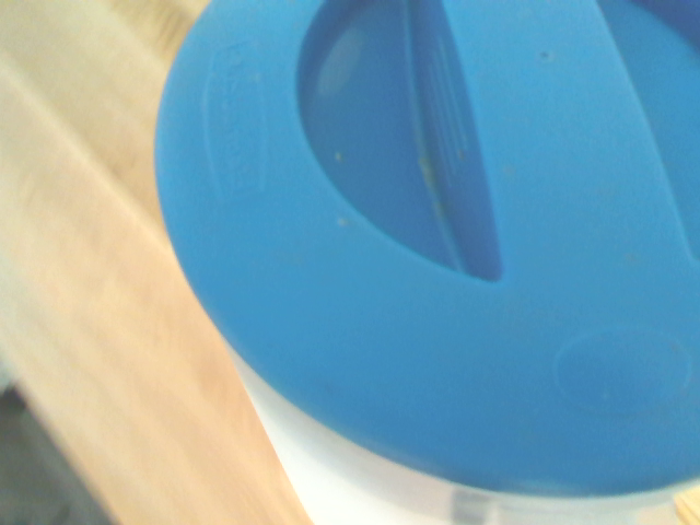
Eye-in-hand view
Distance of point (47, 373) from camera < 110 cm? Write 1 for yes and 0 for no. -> 1
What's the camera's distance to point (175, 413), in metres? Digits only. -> 0.474
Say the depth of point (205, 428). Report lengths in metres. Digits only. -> 0.469
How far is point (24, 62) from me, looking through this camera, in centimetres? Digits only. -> 58.3
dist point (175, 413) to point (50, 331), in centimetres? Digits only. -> 11.7
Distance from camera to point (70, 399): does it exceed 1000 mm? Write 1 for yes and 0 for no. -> 0
